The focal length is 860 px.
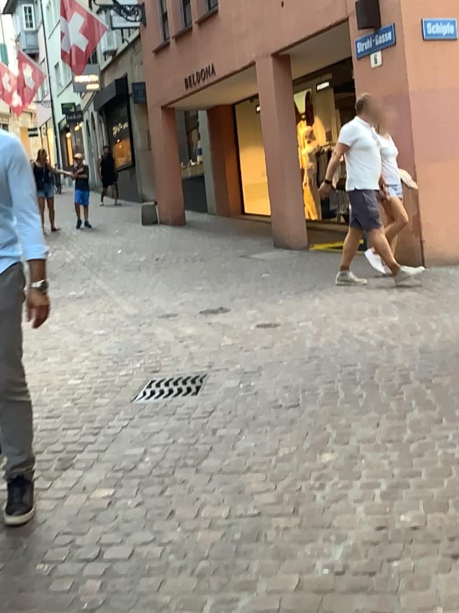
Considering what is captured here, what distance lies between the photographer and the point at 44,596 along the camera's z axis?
278 centimetres

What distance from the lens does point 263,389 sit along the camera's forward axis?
4746 millimetres

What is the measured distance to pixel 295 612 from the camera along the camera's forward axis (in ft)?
8.29

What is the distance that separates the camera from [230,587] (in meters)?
2.70

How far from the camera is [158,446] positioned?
4.03 metres

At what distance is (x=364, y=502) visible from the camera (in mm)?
3171

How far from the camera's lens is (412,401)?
4.25 meters

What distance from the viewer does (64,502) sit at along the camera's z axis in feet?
11.5

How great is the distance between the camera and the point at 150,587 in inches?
109
